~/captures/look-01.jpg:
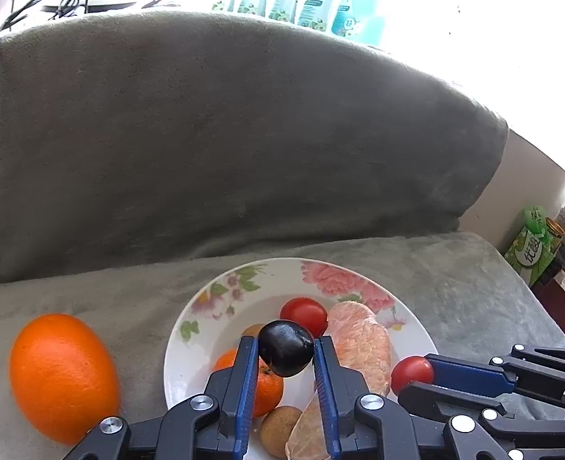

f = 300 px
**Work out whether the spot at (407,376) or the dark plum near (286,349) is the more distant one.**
Looks like the spot at (407,376).

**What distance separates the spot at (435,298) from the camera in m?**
The spot at (435,298) sits about 0.270 metres away.

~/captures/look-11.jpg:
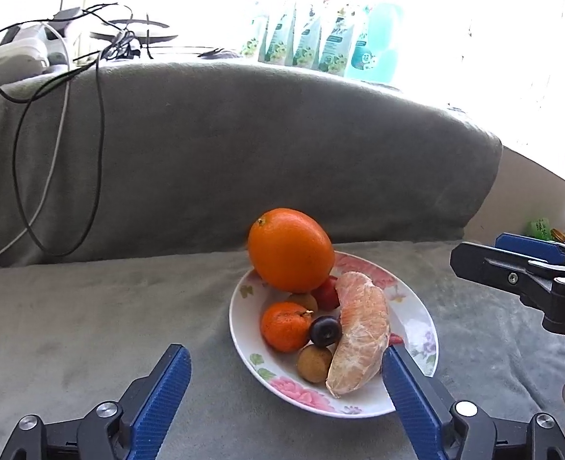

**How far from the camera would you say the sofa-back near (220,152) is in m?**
Its depth is about 0.282 metres.

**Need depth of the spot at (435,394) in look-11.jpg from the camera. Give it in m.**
0.071 metres, roughly.

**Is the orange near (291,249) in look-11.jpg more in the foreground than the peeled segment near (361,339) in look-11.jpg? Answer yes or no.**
No

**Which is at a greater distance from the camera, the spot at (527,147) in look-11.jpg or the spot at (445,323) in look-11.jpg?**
The spot at (527,147) in look-11.jpg is deeper.

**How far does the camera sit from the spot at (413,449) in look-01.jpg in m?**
Somewhere near 0.051 metres.

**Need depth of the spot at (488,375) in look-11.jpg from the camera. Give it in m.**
The camera is 0.224 metres from the spot at (488,375) in look-11.jpg.

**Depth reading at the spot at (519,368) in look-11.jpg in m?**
Roughly 0.231 metres from the viewpoint.

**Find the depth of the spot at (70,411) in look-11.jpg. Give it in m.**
Looks like 0.145 metres.

